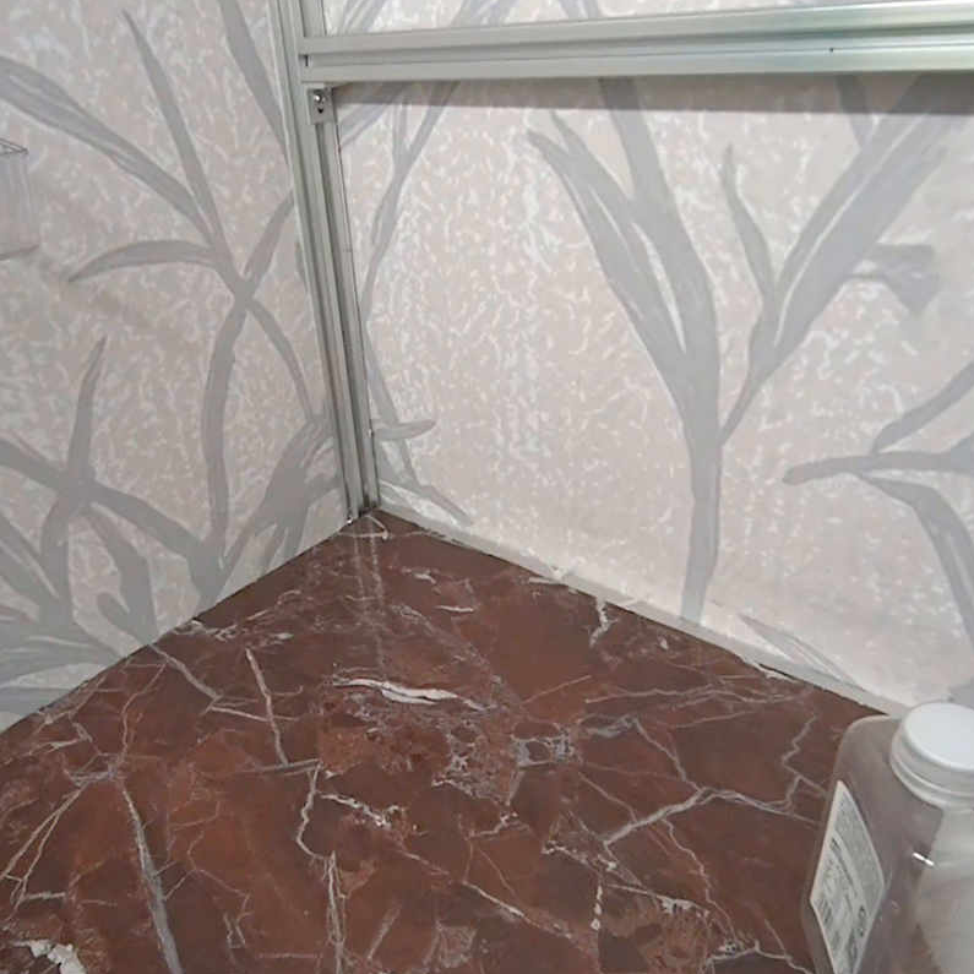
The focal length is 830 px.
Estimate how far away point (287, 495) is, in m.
0.862
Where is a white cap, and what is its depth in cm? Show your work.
Pixel: (948, 756)
Opposite edges: (935, 804), (967, 708)
Size in the image = √((967 - 935)² + (804 - 708)²) = 101 px
True size ≈ 4.1 cm
Depth = focal length × true size / size in the image = 830 × 4.1 / 101 = 33.7 cm
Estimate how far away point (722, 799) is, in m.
0.532
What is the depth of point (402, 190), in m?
0.718
